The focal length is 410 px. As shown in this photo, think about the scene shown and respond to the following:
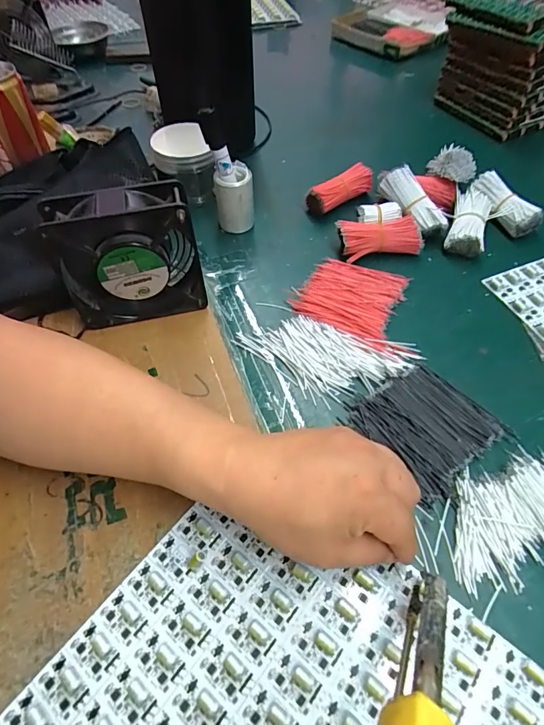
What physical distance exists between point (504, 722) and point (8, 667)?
0.297 meters

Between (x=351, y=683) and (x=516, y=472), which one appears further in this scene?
(x=516, y=472)

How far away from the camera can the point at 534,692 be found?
0.796 ft

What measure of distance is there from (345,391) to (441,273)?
0.633ft

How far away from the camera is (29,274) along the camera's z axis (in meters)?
0.401

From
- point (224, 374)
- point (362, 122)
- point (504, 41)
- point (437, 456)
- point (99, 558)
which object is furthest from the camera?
point (362, 122)

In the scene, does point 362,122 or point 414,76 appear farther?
point 362,122

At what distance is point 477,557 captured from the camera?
28.4 centimetres

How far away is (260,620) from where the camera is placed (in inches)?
10.36

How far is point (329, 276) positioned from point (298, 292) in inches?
1.57

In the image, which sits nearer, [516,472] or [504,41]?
[516,472]

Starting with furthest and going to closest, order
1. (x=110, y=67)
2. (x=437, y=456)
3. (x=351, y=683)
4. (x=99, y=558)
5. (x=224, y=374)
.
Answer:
(x=110, y=67)
(x=224, y=374)
(x=437, y=456)
(x=99, y=558)
(x=351, y=683)

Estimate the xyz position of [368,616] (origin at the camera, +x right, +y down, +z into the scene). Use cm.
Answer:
(6.3, 16.4, 26.4)

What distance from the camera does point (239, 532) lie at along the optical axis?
295 millimetres

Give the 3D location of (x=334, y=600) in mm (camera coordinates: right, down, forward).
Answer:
(41, 157, 270)

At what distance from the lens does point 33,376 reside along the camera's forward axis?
0.890 ft

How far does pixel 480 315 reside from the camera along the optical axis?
1.351 ft

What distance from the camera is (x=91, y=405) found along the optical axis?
265 millimetres

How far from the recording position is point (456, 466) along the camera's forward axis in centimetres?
31.7

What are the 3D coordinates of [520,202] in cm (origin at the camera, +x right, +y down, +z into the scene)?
(28.5, -18.4, 46.7)

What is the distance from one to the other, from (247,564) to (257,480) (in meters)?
0.084

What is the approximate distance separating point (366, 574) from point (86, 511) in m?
0.208

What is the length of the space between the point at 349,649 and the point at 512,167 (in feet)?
2.177
